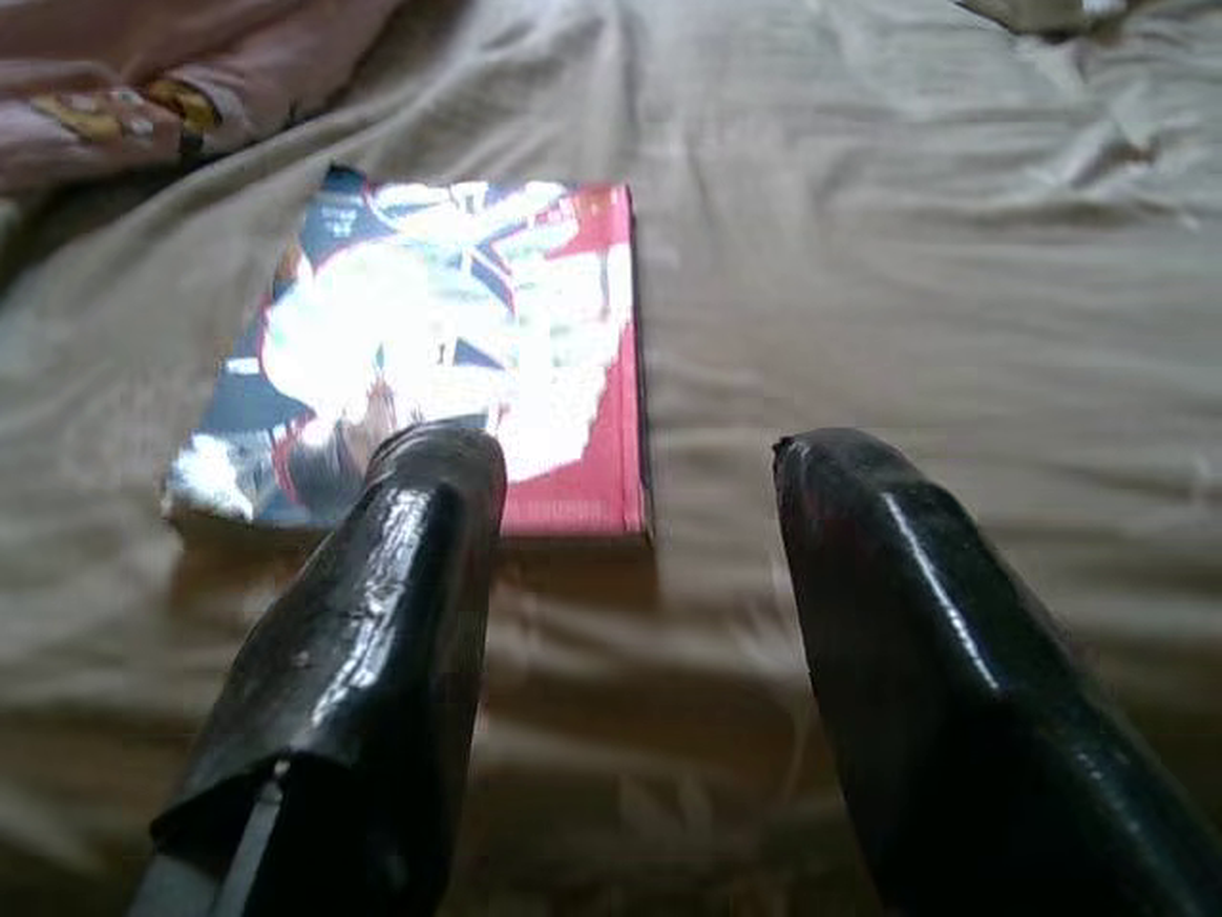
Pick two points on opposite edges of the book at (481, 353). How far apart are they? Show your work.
Actual span: about 15.1 cm
Edge pixels: (233, 347), (636, 357)
Apparent span = sqrt((636 - 233)^2 + (357 - 347)^2) = 403 px
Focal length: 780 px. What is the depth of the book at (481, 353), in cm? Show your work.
Depth = focal length * actual span / apparent span = 780 * 15.1 / 403 = 29.2 cm
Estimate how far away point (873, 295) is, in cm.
35.5
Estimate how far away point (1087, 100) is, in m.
0.521
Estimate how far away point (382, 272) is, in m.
0.331
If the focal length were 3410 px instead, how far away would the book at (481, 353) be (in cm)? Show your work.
Depth = focal length * actual span / apparent span = 3410 * 15.1 / 403 = 127.8 cm
